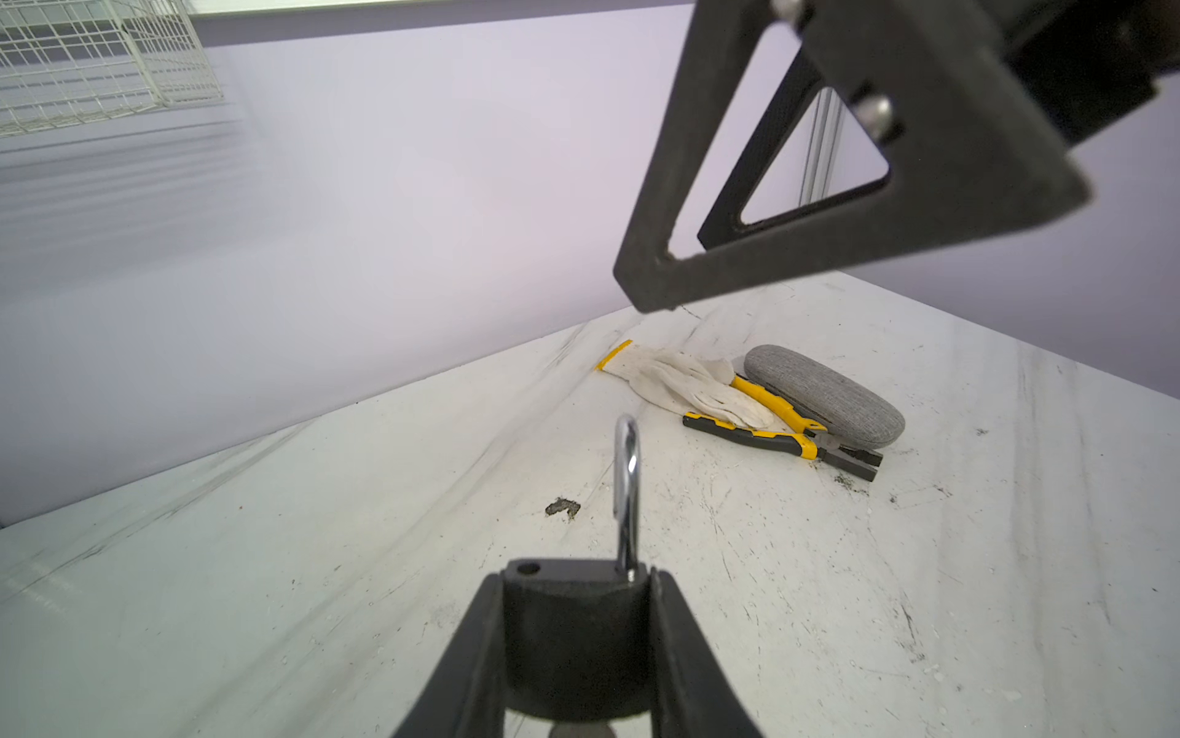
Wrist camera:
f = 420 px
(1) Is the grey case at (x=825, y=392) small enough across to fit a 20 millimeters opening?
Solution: nope
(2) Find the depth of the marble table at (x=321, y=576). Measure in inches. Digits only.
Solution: 13.7
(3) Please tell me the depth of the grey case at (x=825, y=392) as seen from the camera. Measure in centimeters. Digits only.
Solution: 40.9
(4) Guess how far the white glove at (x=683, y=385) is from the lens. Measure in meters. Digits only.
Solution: 0.467
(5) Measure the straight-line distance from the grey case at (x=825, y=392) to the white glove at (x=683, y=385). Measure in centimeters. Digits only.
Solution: 13.8
